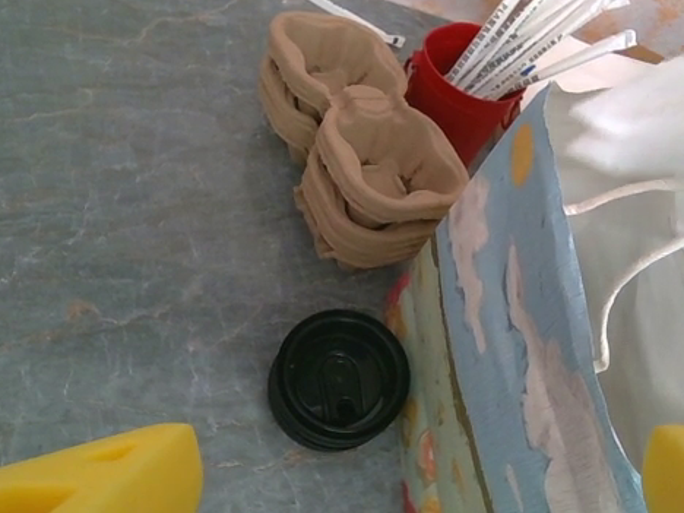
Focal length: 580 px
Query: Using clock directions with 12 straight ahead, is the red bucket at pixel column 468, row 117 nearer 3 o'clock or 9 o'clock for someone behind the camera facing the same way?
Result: 3 o'clock
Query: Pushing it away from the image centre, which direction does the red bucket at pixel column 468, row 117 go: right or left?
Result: right
